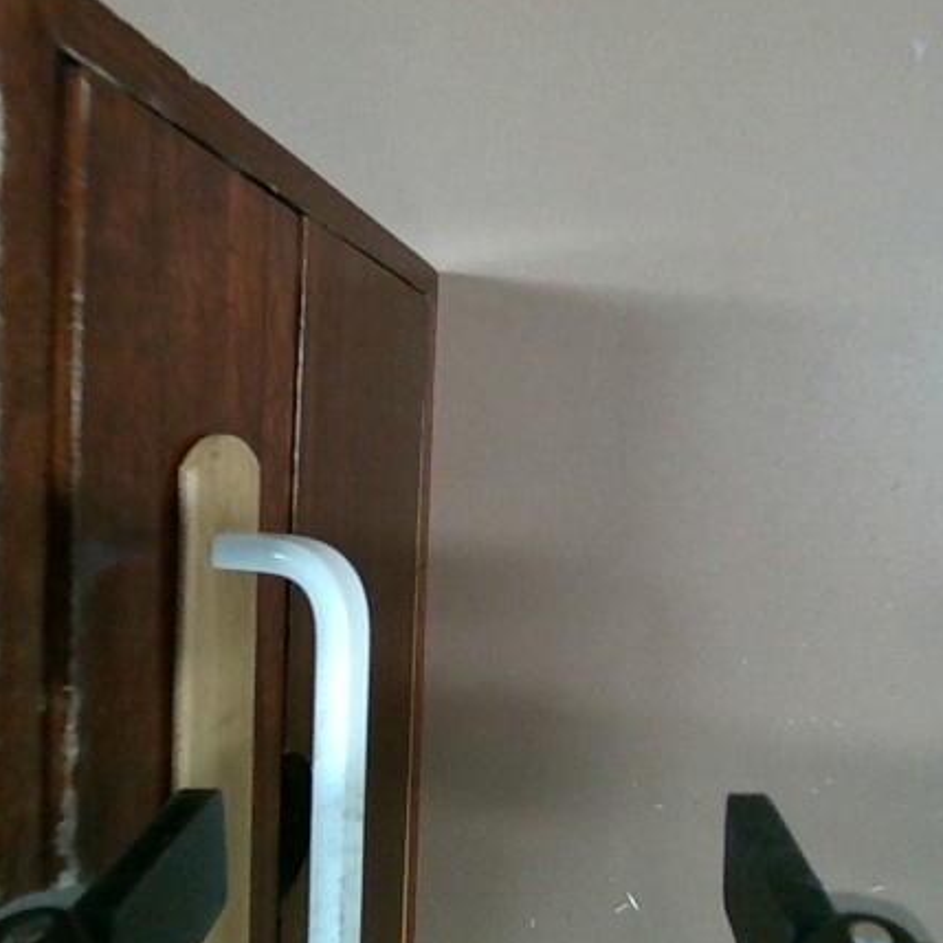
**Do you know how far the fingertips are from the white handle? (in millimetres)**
Approximately 64 millimetres

